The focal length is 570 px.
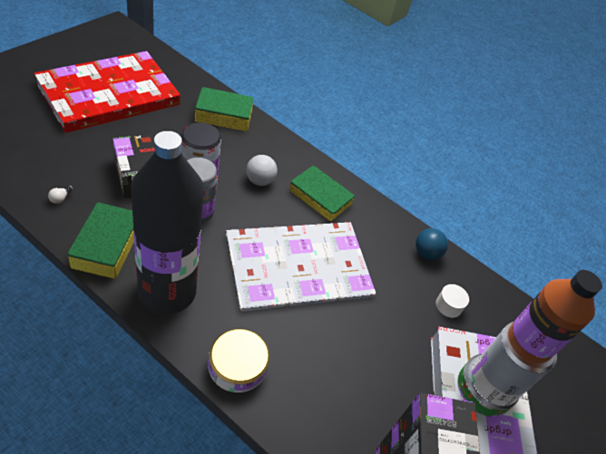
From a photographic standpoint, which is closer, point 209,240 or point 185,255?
point 185,255

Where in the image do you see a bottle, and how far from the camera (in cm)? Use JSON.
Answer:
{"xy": [554, 316], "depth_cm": 64.7}

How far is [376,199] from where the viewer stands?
1.10 meters

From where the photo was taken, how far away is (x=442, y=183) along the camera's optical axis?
2.26 metres

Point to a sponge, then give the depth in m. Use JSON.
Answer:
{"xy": [103, 241], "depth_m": 0.887}

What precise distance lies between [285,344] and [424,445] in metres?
0.31

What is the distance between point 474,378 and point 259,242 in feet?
1.32

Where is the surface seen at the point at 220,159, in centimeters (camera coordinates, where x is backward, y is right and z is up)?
(-109.9, -15.7, 13.0)

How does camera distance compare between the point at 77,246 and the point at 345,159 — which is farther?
the point at 345,159

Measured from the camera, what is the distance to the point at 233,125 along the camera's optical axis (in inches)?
45.32

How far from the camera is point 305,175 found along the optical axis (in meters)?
1.07

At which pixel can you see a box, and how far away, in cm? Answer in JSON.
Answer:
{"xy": [429, 446], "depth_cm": 61.3}

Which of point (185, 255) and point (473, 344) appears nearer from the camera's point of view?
point (185, 255)

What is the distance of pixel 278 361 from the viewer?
85.2 cm

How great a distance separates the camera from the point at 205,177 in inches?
36.01

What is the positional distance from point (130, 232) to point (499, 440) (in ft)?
2.05

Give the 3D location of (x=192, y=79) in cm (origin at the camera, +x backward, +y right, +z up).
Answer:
(-123.9, -23.7, 31.8)

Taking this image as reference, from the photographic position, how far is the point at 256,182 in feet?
3.43

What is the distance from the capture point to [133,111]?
3.682 feet

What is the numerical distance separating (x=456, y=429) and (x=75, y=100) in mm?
887
